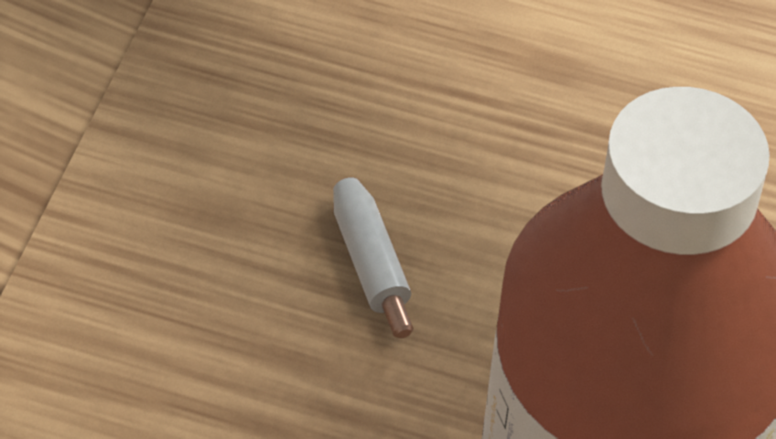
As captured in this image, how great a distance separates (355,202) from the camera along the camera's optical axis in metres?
0.628

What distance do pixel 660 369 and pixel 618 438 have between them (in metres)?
0.019

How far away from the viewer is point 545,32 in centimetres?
67.9

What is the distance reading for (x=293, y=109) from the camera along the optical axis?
2.165 ft

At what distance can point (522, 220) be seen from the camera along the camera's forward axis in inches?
25.20

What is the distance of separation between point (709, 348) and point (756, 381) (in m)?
0.015

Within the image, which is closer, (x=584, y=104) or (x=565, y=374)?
(x=565, y=374)

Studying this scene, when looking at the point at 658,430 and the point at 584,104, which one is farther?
the point at 584,104

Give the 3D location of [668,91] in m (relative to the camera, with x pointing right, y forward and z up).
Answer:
(0.053, 0.459, 0.024)

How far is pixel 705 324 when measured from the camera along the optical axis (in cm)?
46.4

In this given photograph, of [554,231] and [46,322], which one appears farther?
[46,322]

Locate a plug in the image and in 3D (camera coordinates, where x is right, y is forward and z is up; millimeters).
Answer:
(372,254), at (-4, 618, -9)

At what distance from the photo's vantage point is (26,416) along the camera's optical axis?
0.599 m

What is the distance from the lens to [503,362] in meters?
0.496

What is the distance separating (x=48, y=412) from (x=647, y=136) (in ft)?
0.682

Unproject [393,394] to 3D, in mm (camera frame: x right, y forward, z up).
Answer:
(1, 607, -44)

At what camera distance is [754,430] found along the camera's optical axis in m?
0.486

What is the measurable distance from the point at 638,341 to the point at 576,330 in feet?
0.042
